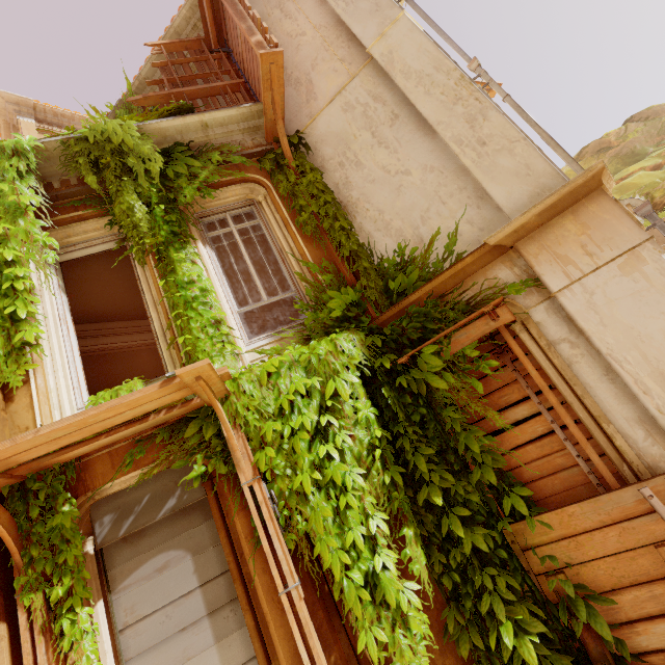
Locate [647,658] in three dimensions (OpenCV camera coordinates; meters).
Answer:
(2.95, 3.05, 3.11)

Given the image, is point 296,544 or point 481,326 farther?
point 481,326

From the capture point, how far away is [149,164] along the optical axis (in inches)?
206

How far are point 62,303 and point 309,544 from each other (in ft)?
15.7

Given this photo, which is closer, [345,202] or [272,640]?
[272,640]

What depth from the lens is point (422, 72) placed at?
191 inches

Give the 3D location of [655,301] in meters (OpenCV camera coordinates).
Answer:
(3.18, -0.30, 3.28)

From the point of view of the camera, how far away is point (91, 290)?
7074mm

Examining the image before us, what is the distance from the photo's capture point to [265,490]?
3660mm

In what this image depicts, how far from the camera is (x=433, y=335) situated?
4297mm

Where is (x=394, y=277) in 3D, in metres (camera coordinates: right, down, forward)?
(0.90, -0.79, 4.84)

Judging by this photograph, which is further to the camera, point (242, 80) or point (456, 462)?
point (242, 80)

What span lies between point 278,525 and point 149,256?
4160mm

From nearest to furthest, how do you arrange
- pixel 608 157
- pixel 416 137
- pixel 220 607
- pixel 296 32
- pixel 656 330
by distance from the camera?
1. pixel 656 330
2. pixel 220 607
3. pixel 416 137
4. pixel 296 32
5. pixel 608 157

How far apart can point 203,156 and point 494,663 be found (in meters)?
7.88

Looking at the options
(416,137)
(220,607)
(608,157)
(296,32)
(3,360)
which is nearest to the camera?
(220,607)

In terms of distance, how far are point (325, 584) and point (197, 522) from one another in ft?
5.27

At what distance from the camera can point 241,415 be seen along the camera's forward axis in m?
3.90

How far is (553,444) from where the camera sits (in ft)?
12.5

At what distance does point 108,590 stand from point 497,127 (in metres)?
7.01

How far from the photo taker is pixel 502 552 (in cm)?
366

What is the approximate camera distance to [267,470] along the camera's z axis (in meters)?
3.77

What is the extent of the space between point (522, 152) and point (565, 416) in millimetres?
3176
